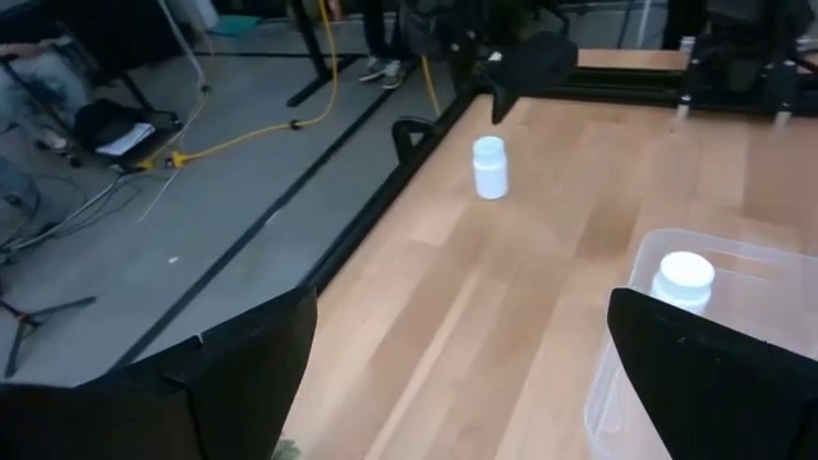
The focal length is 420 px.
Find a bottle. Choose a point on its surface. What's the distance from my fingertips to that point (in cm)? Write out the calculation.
Where the fingertips would meet: at (451, 306), depth ≈ 11.0 cm
Bottle: at (490, 146), depth ≈ 49.0 cm
Forward = object depth - fingertip depth = 49.0 - 11.0 = 38.0 cm
Right of the fingertips ≈ 8.1 cm
Down from the fingertips ≈ -12.3 cm
Straight-line distance = √(forward² + right² + down²) = √(38.0² + 8.1² + (-12.3)²) = 40.8 cm
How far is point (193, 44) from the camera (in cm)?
458.6
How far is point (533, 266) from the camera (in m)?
0.440
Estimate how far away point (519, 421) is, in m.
0.332
